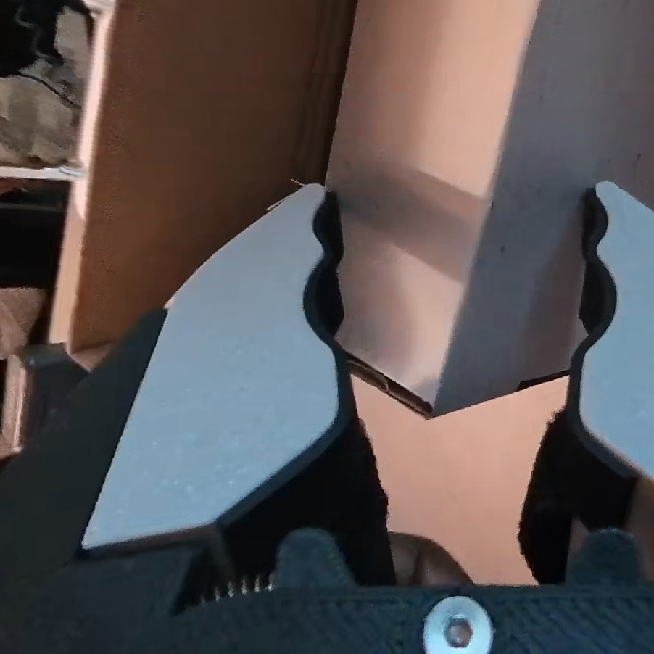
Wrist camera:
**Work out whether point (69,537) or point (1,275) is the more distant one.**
Point (1,275).

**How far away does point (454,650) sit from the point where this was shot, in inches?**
2.2 inches.

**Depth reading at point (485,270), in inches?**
4.5 inches.

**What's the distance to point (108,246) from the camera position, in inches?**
4.8 inches.

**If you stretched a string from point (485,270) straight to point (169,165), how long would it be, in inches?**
2.6 inches.

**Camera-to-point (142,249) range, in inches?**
5.0 inches.

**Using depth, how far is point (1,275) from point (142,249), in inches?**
80.6 inches.

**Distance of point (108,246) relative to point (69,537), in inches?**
2.5 inches.

